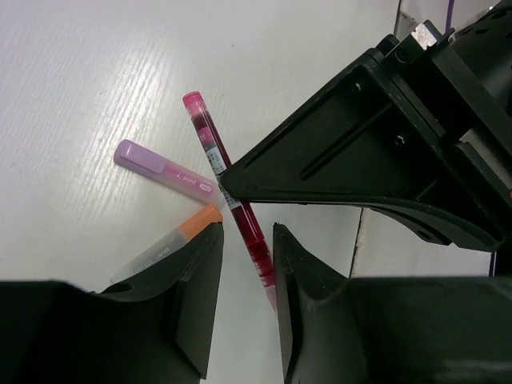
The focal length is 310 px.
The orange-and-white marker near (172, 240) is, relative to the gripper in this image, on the left.
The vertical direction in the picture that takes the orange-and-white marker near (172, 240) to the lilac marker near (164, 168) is up.
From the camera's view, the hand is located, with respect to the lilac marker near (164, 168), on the right.
